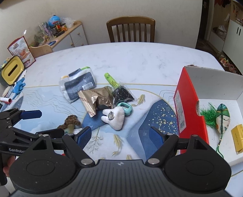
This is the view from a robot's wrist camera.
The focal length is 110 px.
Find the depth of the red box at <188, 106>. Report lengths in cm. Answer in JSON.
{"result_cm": 19.1}

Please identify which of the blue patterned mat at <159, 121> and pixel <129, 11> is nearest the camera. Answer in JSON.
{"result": "blue patterned mat at <159, 121>"}

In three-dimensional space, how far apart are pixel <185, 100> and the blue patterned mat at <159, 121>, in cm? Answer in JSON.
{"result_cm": 8.3}

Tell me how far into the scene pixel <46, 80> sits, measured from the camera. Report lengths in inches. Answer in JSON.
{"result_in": 16.8}

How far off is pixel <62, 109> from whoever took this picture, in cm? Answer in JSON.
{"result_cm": 31.9}

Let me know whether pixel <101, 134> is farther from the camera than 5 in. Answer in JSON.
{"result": true}

